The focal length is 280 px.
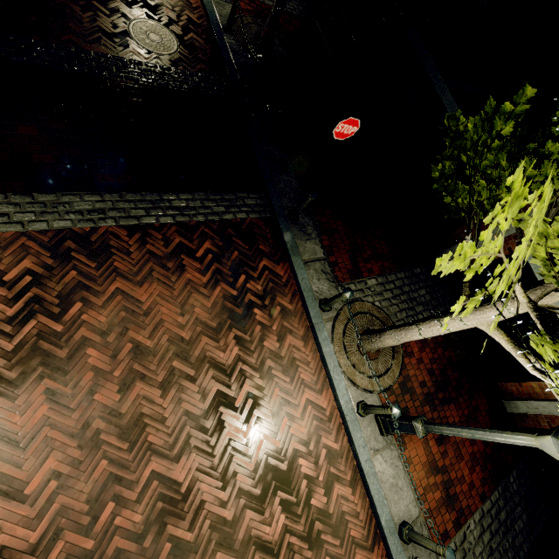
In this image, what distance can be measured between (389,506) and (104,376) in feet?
16.4

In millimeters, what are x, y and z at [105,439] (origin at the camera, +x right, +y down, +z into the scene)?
(-2204, 2027, 3535)

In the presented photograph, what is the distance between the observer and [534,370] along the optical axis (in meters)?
2.92

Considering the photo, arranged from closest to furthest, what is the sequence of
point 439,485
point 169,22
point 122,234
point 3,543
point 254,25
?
point 3,543, point 122,234, point 439,485, point 169,22, point 254,25

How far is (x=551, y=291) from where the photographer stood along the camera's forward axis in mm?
2736

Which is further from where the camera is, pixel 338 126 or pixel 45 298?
pixel 338 126

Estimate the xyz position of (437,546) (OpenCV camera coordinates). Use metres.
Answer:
(2.35, 3.97, 4.16)

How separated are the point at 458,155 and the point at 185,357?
8155 mm

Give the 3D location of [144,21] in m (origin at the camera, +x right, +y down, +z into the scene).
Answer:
(-2.98, -5.70, 6.17)

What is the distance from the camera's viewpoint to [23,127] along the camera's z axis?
14.3 feet

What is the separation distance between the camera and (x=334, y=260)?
6098 millimetres

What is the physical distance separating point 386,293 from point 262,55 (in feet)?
19.1

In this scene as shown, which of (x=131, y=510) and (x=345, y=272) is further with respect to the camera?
(x=345, y=272)

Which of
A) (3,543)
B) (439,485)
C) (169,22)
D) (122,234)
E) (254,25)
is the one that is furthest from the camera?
(254,25)

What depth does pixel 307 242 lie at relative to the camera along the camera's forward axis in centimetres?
590

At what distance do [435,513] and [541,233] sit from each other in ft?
17.9

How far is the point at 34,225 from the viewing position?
397 centimetres

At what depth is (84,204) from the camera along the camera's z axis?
4352 mm

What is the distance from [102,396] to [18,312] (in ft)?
4.96

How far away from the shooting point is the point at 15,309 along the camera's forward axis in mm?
3578

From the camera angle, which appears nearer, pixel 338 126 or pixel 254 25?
pixel 338 126

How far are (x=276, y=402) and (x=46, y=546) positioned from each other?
3.07m

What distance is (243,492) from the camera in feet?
13.1
